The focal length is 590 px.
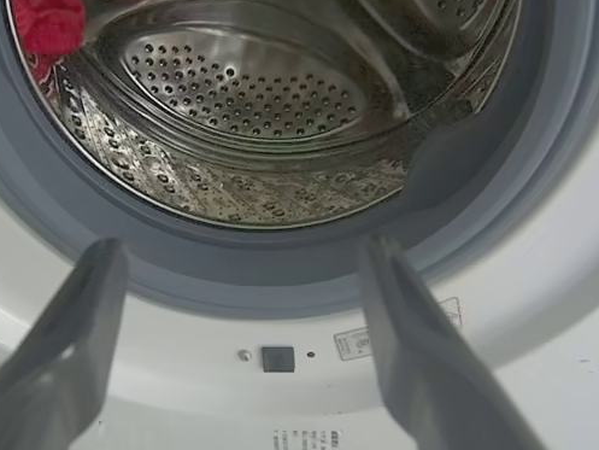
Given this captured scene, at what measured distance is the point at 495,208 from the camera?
1.101ft

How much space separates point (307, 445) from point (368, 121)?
42.4 cm

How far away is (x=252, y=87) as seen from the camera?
27.89 inches

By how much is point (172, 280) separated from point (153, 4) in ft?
1.314

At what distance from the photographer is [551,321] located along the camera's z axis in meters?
0.366

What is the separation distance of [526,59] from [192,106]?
488mm

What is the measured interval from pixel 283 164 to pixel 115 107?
0.697 feet

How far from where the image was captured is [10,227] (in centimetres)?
35.1

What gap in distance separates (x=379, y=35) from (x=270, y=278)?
38.4cm

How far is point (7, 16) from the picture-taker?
1.156 feet

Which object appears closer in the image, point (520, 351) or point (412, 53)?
point (520, 351)

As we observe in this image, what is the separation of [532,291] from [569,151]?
91 millimetres

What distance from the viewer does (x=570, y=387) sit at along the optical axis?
38.8cm

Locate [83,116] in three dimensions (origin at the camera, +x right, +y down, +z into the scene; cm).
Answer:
(-23.3, -11.7, 62.3)

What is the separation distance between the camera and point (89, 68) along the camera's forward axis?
66.4 cm

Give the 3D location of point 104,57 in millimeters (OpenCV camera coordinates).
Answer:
(-229, -196, 677)

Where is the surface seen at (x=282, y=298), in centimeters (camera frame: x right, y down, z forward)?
(-1.1, 4.6, 37.5)

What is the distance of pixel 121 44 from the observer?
67.3 centimetres

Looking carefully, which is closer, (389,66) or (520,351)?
(520,351)

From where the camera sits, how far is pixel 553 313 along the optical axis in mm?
366
